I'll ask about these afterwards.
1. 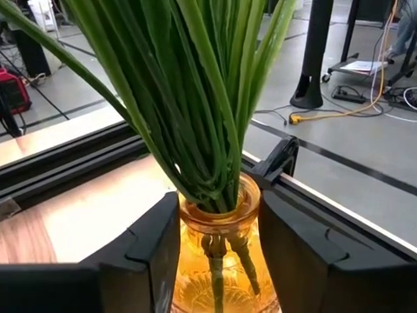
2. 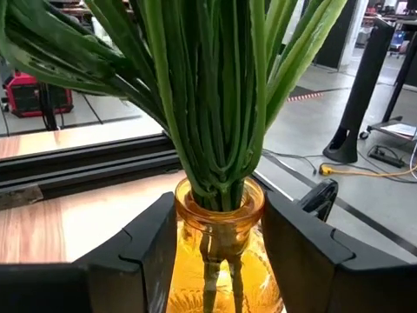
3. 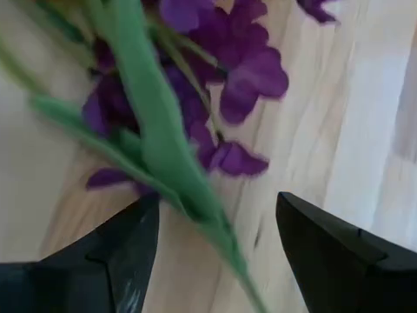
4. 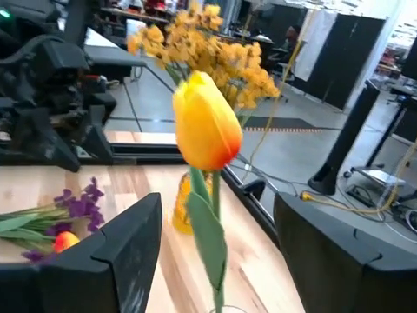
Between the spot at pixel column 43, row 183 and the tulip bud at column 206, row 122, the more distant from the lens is the spot at pixel column 43, row 183.
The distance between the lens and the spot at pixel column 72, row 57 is 0.309 m.
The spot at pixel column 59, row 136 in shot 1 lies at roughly 0.391 m from the camera.
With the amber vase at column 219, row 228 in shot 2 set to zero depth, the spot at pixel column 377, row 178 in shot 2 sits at 2.205 m.
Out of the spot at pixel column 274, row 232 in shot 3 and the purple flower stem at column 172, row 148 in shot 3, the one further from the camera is the spot at pixel column 274, row 232 in shot 3.
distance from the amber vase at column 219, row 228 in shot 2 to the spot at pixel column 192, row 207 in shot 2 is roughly 0.011 m
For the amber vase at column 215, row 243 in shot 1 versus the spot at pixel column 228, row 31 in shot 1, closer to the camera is the spot at pixel column 228, row 31 in shot 1.
